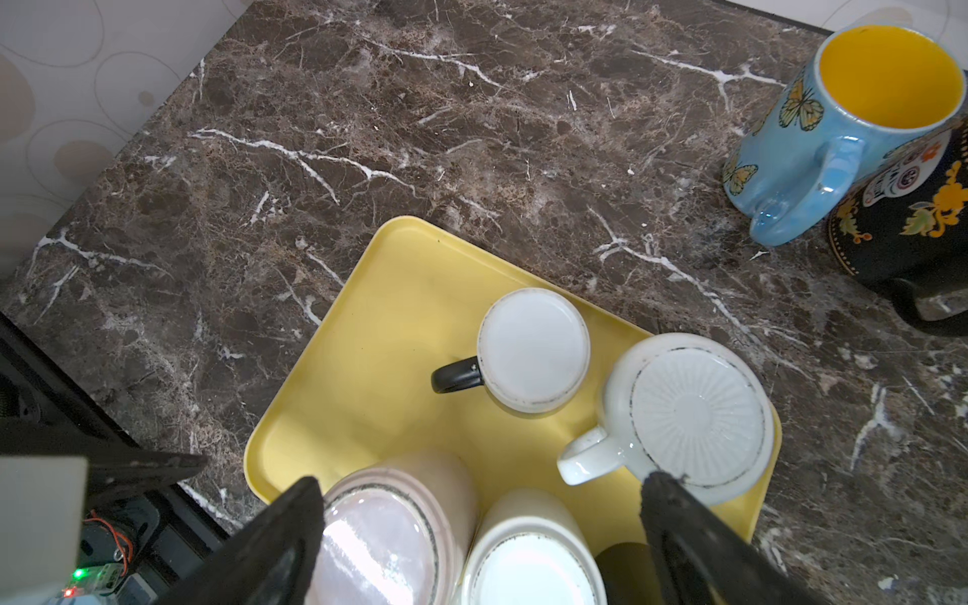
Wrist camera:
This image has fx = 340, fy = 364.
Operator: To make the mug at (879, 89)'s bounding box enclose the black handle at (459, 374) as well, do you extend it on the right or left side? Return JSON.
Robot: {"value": "left"}
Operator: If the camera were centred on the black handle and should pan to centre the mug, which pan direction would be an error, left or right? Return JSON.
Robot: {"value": "left"}
